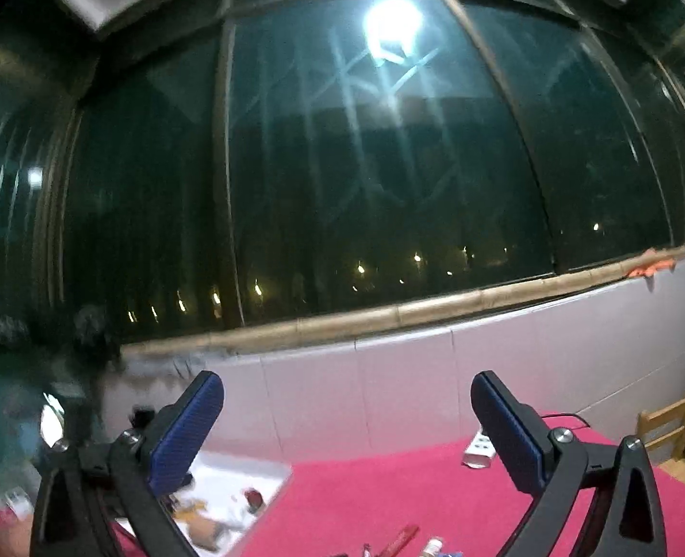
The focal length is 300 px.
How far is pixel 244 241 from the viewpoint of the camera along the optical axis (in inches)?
29.61

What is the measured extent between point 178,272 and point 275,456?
52.7 cm

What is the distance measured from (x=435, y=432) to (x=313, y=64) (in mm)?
1081

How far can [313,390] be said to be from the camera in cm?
56.0

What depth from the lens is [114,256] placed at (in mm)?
742

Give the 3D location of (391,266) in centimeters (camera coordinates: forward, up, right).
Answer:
(71.8, 3.0, 12.0)

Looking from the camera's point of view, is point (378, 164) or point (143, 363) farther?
point (378, 164)

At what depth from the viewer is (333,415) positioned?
21.72 inches

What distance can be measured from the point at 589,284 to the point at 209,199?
40.67 inches

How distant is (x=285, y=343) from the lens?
60.6cm

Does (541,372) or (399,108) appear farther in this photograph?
(399,108)

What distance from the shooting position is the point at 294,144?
76.1 cm

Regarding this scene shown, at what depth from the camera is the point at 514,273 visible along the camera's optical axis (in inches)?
26.89

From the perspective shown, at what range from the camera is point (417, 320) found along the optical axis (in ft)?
1.95

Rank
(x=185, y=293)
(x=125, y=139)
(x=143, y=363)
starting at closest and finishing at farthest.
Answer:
(x=143, y=363) → (x=185, y=293) → (x=125, y=139)

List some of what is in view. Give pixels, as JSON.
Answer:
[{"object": "dark window", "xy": [374, 152]}]

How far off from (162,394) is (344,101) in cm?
93.4

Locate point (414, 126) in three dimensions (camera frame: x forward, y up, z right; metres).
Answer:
(0.733, 0.426, 0.201)
